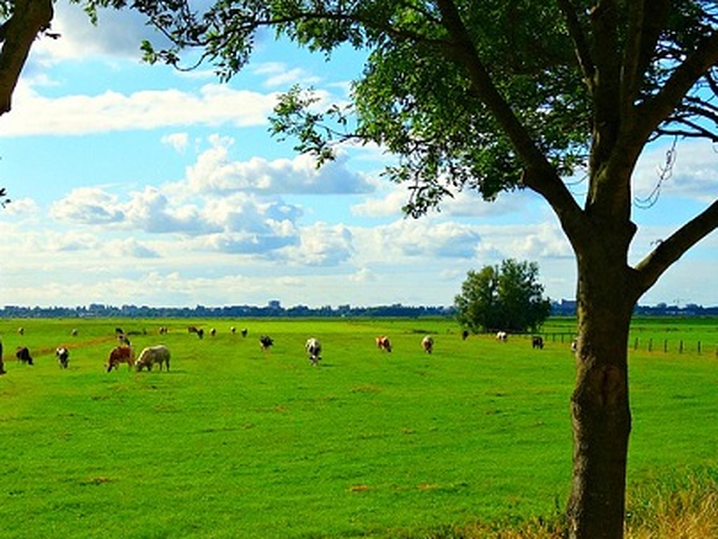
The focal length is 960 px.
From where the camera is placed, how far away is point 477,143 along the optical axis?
42.7ft

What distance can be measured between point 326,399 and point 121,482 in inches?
917

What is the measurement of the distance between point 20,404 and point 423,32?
129 feet

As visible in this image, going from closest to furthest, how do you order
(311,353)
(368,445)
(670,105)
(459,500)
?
(670,105) < (459,500) < (368,445) < (311,353)

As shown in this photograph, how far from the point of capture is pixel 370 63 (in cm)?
1200

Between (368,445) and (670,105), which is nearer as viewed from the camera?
(670,105)

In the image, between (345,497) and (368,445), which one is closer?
(345,497)

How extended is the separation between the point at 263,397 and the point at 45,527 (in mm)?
28301

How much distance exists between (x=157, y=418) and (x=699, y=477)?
80.8 ft

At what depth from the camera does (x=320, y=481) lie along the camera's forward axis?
28811 millimetres

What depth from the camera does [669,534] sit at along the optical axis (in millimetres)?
16443

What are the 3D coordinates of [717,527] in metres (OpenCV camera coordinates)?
(6.23, 4.59, 17.48)

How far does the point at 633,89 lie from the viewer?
9784mm

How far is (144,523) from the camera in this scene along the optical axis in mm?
22714

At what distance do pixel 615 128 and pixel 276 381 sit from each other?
5002cm

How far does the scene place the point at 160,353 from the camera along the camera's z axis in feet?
220

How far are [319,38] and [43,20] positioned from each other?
17.9 ft

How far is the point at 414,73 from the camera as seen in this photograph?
11955 millimetres

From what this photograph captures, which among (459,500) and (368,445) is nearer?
(459,500)

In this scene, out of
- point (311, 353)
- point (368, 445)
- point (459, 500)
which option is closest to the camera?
point (459, 500)

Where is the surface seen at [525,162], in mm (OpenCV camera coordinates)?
(1606, -1015, 10174)

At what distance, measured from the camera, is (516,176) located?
13045 millimetres

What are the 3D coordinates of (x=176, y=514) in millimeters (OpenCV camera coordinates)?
(-4679, 6294, 23838)
